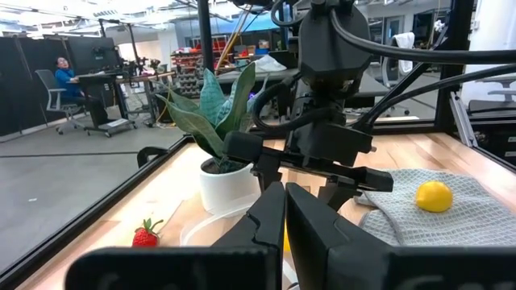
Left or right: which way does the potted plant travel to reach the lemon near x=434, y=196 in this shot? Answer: right
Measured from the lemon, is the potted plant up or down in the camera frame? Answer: up
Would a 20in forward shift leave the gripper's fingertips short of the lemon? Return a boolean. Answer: false
